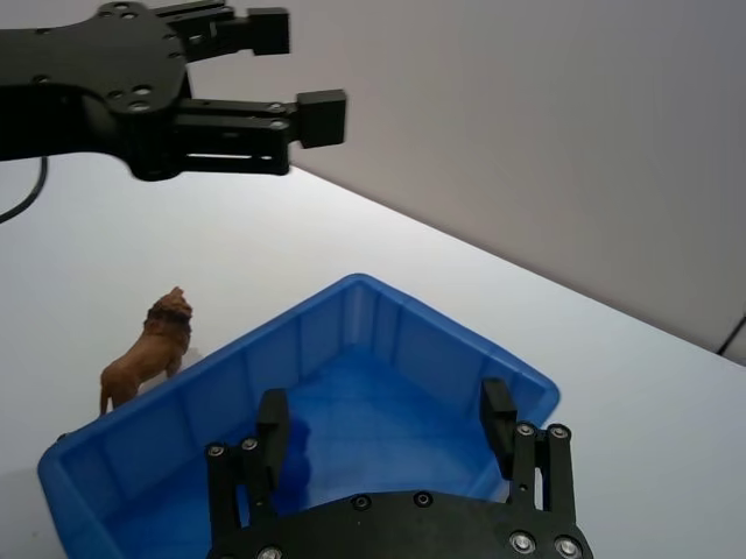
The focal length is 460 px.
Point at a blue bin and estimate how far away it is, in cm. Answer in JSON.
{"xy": [381, 373], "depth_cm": 37.4}
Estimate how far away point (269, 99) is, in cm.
67.8
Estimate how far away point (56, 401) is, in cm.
34.4
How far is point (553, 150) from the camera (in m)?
0.460
